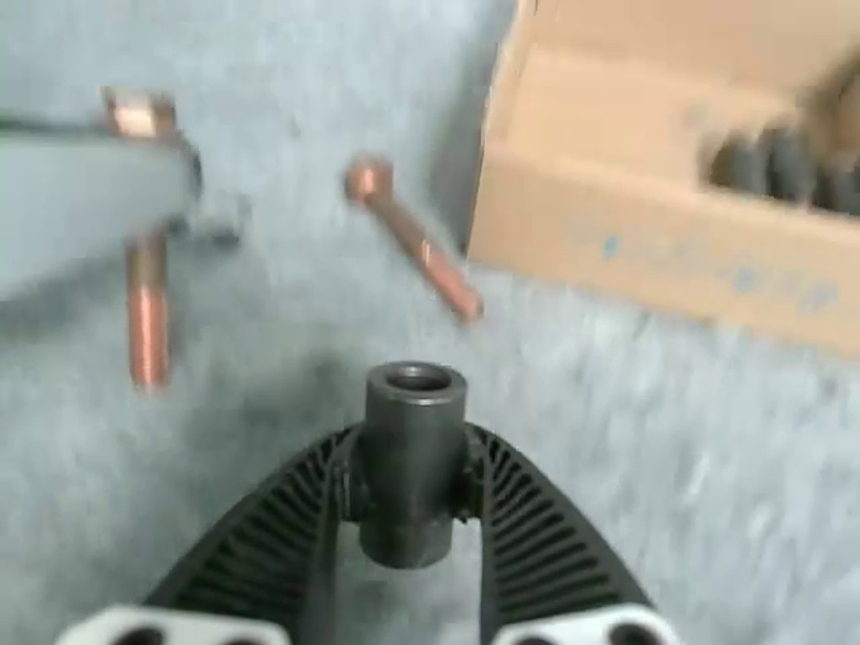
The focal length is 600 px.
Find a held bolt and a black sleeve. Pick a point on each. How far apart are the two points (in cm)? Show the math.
Held bolt: at (145, 303), depth ≈ 15.7 cm
Black sleeve: at (414, 445), depth ≈ 10.6 cm
Offset in the image plane ≈ 7.7 cm
Depth offset = 15.7 - 10.6 = 5.1 cm
Distance = √(offset in the image plane² + depth offset²) = √(7.7² + 5.1²) = 9.2 cm
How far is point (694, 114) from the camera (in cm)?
27.9
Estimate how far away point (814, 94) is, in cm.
28.7
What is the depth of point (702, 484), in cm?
18.0
